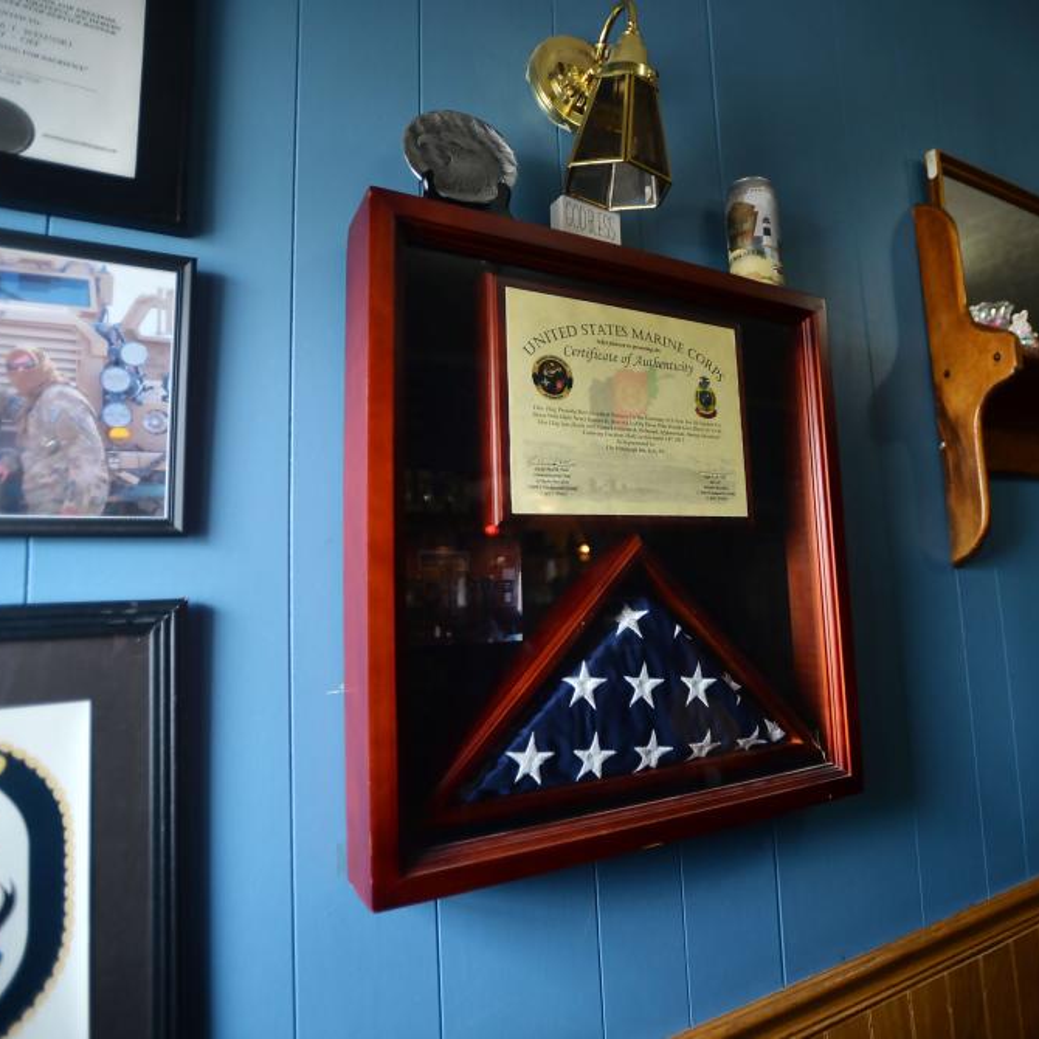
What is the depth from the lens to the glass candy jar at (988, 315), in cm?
137.5
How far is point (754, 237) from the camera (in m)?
1.03
